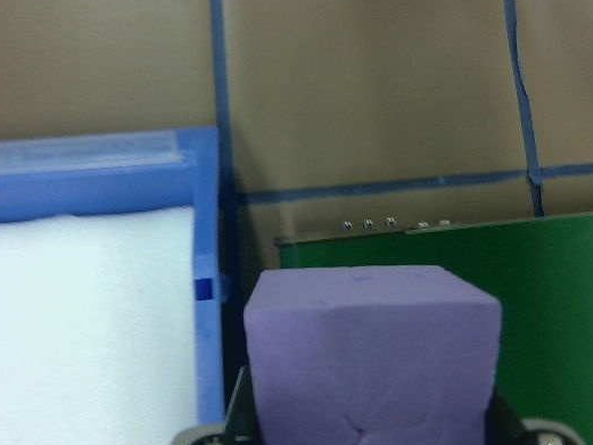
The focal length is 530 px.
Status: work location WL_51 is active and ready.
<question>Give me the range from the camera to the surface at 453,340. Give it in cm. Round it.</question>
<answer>14</answer>
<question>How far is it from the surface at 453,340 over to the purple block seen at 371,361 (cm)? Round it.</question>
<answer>2</answer>
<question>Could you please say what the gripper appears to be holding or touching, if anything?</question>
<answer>A purple block</answer>
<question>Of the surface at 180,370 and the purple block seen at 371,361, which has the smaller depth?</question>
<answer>purple block seen at 371,361</answer>
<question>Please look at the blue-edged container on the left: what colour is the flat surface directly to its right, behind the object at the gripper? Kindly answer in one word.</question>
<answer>Green</answer>
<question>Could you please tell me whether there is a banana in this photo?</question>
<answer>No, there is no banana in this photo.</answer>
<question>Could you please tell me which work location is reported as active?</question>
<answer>The active work location is WL_51.</answer>
